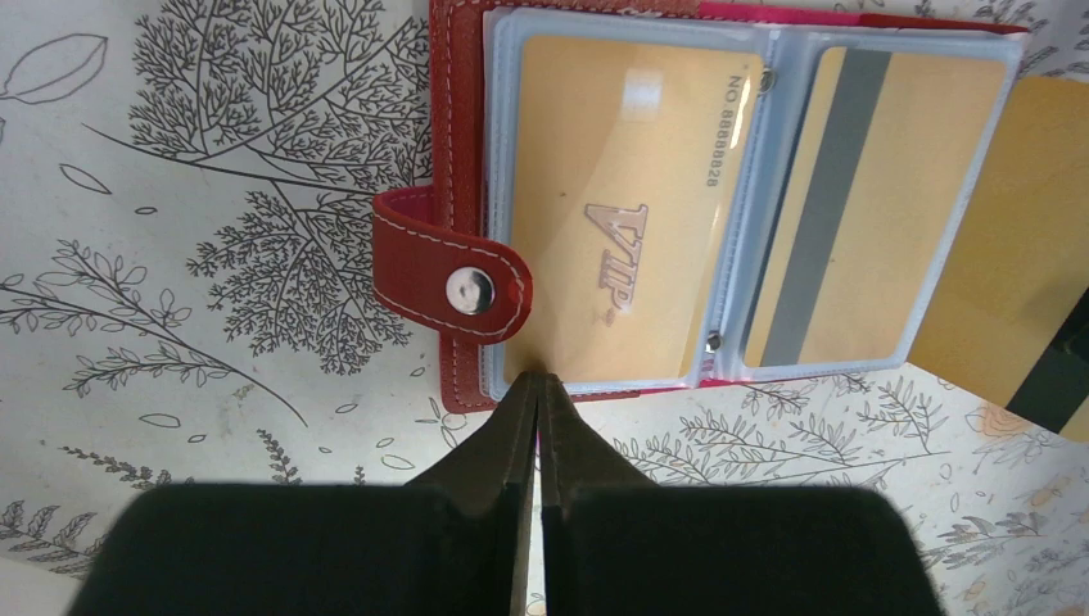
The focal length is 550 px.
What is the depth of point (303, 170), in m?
0.119
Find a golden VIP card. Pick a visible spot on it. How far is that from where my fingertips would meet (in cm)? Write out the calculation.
Where the fingertips would meet: at (539, 383), depth: about 14.9 cm
Golden VIP card: at (633, 108), depth: about 12.0 cm
Forward = object depth - fingertip depth = 12.0 - 14.9 = -2.9 cm
Right of the fingertips: about 2.1 cm
Down from the fingertips: about -6.4 cm
Distance = sqrt(forward^2 + right^2 + down^2) = sqrt((-2.9)^2 + 2.1^2 + (-6.4)^2) = 7.3 cm
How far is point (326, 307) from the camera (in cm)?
13.3
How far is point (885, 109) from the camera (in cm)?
13.4
